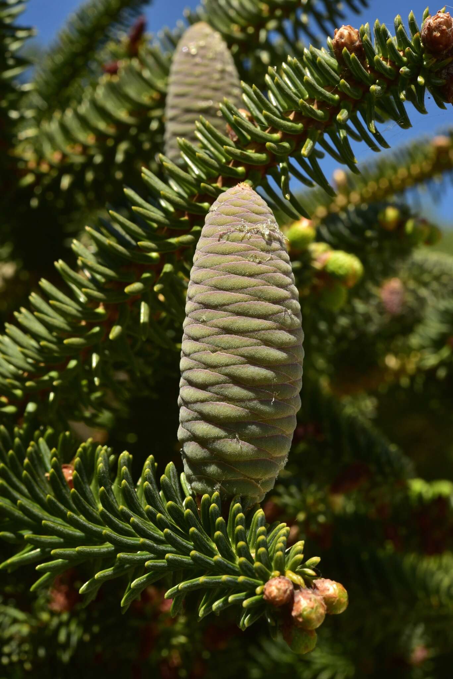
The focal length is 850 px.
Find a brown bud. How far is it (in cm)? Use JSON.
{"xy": [308, 609], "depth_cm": 28.0}
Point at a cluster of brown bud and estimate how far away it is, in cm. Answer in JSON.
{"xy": [304, 608], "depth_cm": 28.0}
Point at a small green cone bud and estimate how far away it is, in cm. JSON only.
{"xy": [198, 85], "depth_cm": 44.4}
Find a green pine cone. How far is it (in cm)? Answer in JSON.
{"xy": [240, 352], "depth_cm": 31.2}
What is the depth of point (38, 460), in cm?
36.9
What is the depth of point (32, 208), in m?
0.591
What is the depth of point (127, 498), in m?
0.324
